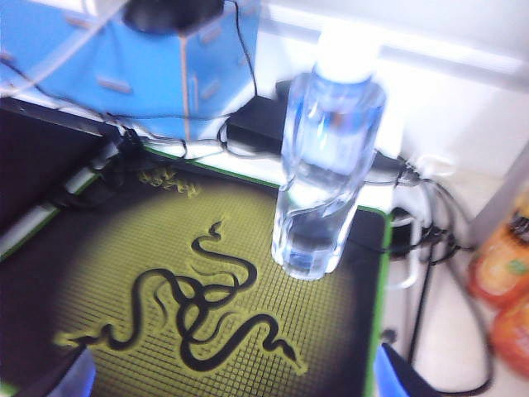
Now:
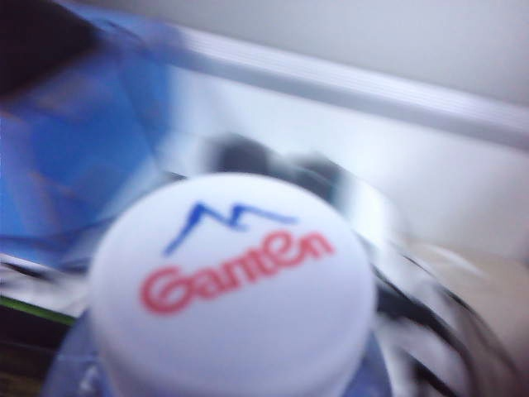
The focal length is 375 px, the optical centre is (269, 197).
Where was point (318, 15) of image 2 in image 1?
out of view
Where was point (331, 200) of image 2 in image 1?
hidden
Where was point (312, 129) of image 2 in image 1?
hidden
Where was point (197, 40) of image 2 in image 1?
out of view
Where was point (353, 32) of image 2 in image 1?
out of view
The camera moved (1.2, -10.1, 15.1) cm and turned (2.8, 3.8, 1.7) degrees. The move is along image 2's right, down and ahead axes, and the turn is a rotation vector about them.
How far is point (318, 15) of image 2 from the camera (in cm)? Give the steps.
In image 1: out of view, so can't triangulate
Depth by eye ≈ 33.1 cm
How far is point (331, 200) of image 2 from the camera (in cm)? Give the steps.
In image 1: hidden, so can't triangulate
Depth by eye ≈ 34.5 cm
